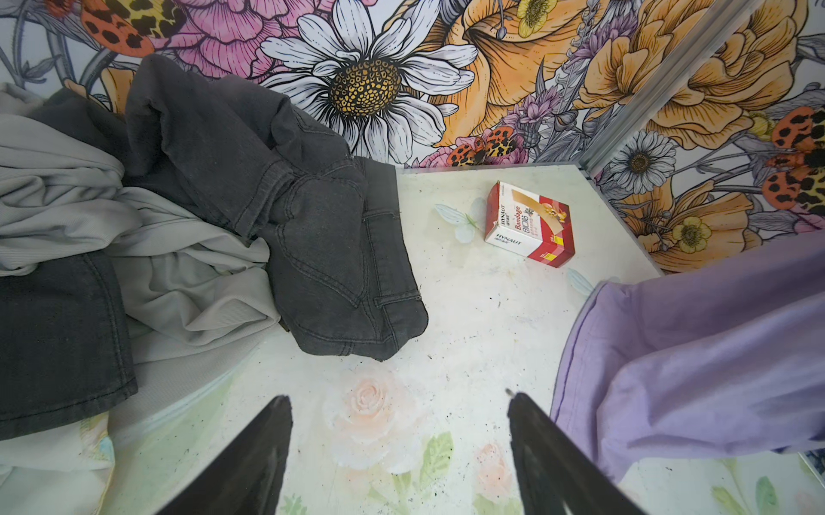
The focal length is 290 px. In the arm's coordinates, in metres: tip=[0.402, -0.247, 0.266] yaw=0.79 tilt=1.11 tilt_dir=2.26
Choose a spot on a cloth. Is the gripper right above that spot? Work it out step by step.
Cloth: pixel (696, 356)
Where the gripper would land: (348, 457)
Error right in the image ≈ 0.361 m
Error up in the image ≈ 0.082 m
Image right, in the arm's axes = (cos(yaw), sin(yaw)) = (cos(0.79), sin(0.79)) = (0.704, 0.710)
Image up, in the arm's axes = (-sin(yaw), cos(yaw)) = (-0.710, 0.704)
Move = error right × image right + error up × image up = 0.361 × (0.704, 0.710) + 0.082 × (-0.710, 0.704) = (0.196, 0.314) m
Goal = tip + move = (0.402, -0.247) + (0.196, 0.314) = (0.598, 0.067) m
Distance to move = √(0.196² + 0.314²) = 0.370 m
Lined up (within 0.02 m)? 0.370 ≥ 0.02, so no
